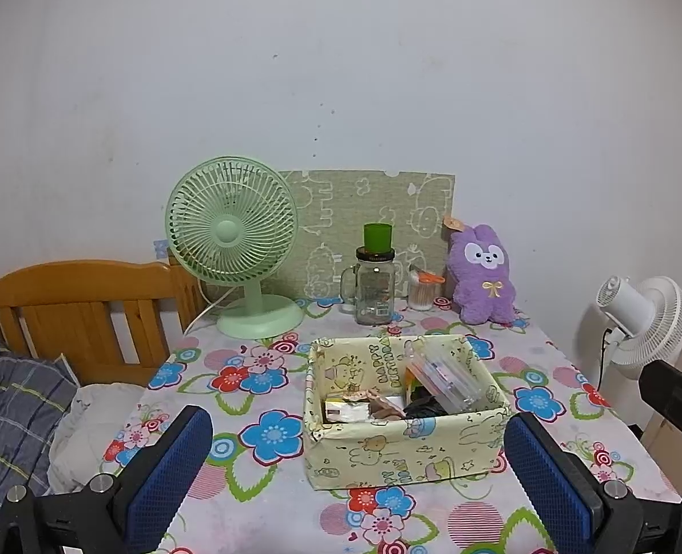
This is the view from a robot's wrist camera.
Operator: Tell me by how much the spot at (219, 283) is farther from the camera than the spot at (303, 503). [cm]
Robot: 28.2 centimetres.
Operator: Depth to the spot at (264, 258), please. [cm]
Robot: 56.3 centimetres.
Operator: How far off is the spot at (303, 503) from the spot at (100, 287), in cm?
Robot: 76.4 centimetres.
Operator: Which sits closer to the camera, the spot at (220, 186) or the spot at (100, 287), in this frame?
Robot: The spot at (220, 186).
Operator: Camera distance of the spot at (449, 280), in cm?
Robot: 79.4 centimetres.
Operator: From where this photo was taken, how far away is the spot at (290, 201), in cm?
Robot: 54.5 centimetres.
